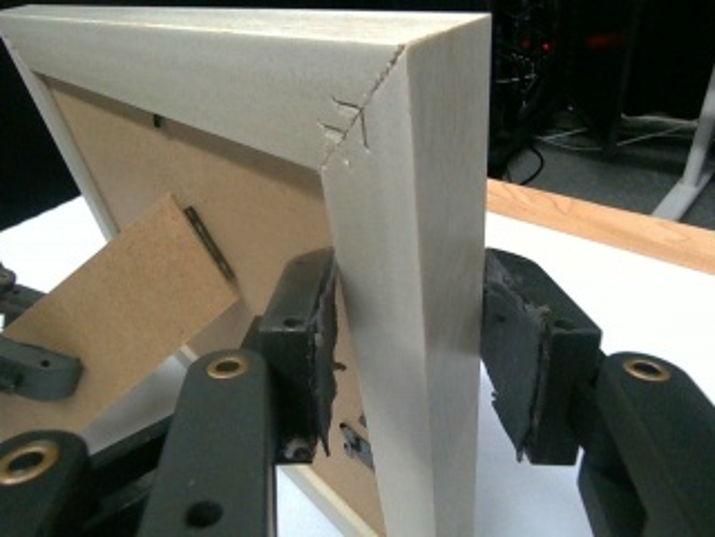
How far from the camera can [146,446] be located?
65 millimetres

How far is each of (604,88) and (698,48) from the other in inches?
11.95

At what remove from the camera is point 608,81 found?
146.1 cm

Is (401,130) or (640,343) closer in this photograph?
(401,130)

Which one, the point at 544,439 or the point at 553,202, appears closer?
the point at 544,439

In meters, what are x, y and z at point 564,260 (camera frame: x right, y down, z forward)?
(0.144, -0.006, 0.337)

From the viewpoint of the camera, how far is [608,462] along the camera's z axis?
64 mm

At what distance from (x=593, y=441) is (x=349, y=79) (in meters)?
0.061

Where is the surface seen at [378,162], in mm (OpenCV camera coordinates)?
(3, -16, 73)

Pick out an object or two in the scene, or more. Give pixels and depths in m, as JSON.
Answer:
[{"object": "stand", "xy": [110, 312], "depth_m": 0.197}]

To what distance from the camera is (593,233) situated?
0.387 meters

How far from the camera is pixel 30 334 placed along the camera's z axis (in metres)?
0.203

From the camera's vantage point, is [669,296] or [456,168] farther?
[669,296]

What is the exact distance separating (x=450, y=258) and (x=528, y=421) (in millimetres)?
29

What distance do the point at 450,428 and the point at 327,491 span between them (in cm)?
13.2

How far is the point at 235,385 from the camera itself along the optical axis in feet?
0.210

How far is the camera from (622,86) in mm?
1379

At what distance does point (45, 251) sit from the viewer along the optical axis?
0.451m
